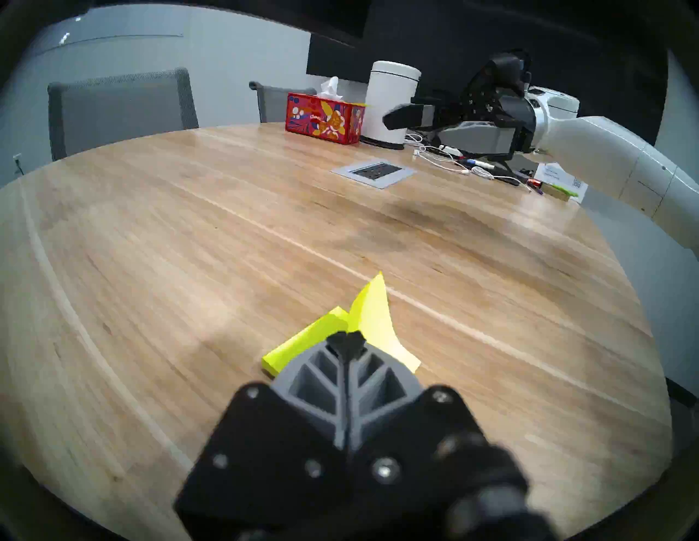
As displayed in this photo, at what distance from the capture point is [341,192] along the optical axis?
0.45 m

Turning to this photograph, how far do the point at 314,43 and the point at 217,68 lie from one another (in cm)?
90.3

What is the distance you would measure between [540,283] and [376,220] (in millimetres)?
231

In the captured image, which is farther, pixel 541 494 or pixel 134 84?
pixel 134 84

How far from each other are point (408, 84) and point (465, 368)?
0.91 metres

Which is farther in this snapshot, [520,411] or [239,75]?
[239,75]

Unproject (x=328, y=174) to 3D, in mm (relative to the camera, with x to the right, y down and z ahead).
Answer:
(-37, -186, 515)

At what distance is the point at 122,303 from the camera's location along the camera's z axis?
0.589 feet

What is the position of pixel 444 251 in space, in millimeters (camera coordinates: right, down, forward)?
(124, -22, 337)

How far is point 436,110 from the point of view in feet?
1.00

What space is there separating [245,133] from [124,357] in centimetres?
73.3

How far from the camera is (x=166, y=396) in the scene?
136 mm

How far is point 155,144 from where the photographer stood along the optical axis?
528 mm

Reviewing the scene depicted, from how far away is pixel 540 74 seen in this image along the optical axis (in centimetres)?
84.8

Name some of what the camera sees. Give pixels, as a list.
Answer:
- top sticky note (373, 318)

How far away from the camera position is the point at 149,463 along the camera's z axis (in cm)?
10.5

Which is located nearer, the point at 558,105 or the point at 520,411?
the point at 520,411

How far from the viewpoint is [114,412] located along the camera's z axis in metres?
0.12
